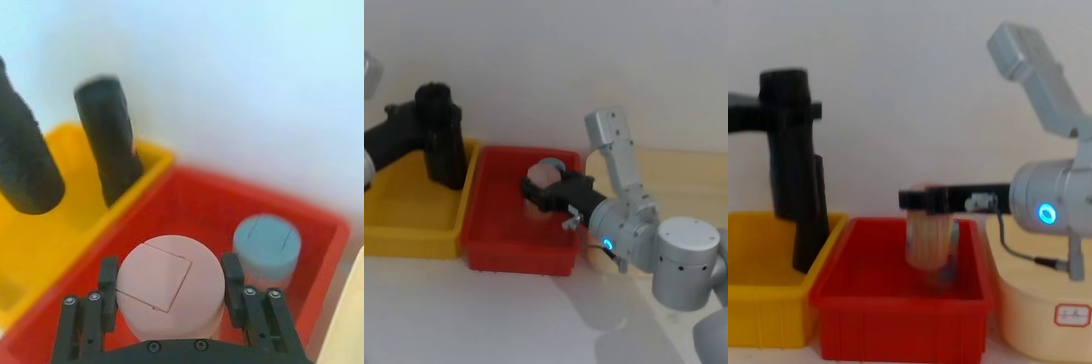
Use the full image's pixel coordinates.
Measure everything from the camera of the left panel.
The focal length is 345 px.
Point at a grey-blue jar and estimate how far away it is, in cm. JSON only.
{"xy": [267, 242], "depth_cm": 25.9}
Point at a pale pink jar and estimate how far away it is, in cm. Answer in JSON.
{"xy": [167, 287], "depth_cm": 14.2}
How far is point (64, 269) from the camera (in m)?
0.280
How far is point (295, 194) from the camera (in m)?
0.331
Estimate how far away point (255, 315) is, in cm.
13.7
